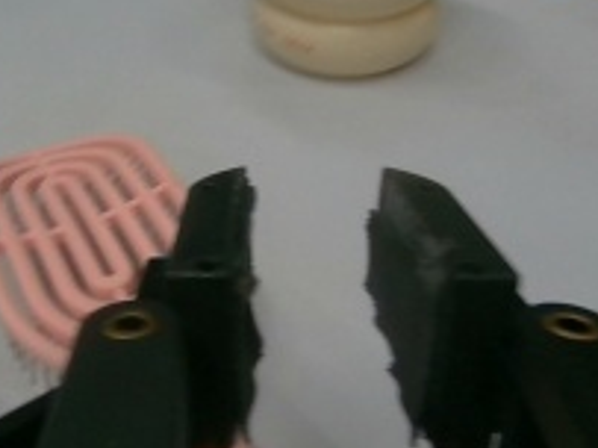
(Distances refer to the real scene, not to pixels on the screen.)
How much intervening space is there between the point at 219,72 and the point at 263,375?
18.7cm

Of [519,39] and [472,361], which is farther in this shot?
[519,39]

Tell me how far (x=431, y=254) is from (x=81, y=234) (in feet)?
0.522

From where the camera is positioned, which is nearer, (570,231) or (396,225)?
(396,225)

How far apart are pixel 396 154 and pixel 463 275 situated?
0.736 ft

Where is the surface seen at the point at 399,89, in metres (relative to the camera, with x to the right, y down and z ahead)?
(0.051, -0.069, 0.331)

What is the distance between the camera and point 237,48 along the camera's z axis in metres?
0.360

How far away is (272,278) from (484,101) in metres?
0.156

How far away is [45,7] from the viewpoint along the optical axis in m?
0.394

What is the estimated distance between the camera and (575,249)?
25.4 cm

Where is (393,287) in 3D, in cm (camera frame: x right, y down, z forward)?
(1.3, 0.9, 9.2)

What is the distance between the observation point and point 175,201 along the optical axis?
22.0cm

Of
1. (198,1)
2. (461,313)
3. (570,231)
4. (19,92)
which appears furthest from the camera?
(198,1)

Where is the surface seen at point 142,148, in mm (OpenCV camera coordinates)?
(-60, -29, 240)

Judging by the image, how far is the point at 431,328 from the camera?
0.250 ft

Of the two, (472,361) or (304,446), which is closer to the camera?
(472,361)

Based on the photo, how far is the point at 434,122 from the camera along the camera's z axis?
0.312m

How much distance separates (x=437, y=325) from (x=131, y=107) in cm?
27.0

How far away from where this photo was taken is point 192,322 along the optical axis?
0.255 ft

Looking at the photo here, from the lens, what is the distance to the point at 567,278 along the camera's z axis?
0.244m

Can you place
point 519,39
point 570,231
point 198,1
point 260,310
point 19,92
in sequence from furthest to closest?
point 198,1 → point 519,39 → point 19,92 → point 570,231 → point 260,310

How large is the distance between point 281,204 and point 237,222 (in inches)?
7.03

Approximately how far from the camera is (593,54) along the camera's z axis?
0.358 metres
